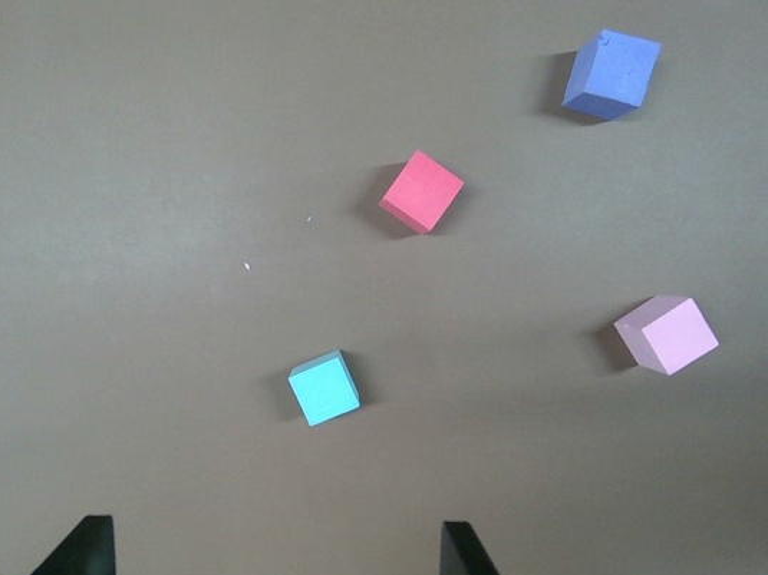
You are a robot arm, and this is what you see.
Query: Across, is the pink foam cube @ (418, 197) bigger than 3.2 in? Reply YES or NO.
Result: NO
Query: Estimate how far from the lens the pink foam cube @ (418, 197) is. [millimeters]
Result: 574 mm
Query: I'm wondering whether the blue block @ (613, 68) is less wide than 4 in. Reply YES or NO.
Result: YES
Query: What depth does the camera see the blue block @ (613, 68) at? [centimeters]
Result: 54.9 cm
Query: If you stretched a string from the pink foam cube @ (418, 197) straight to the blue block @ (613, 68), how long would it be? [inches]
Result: 9.0 in
